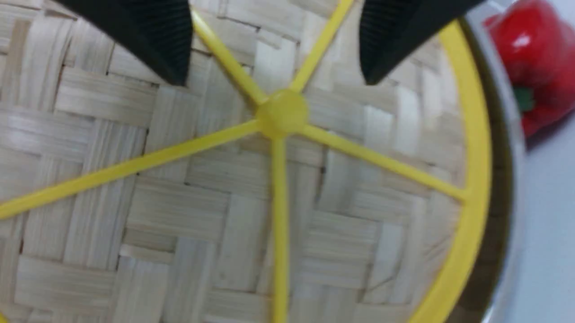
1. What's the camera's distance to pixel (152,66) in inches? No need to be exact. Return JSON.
{"estimate_in": 4}
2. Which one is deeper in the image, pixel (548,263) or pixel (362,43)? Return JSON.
{"estimate": "pixel (548,263)"}
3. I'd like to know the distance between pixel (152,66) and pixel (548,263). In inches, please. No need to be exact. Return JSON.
{"estimate_in": 8}
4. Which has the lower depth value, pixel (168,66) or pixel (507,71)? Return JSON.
{"estimate": "pixel (168,66)"}
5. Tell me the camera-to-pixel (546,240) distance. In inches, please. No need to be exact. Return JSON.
{"estimate_in": 8}
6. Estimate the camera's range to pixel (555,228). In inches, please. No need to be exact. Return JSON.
{"estimate_in": 8}
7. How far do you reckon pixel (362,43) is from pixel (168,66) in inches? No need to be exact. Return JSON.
{"estimate_in": 2}
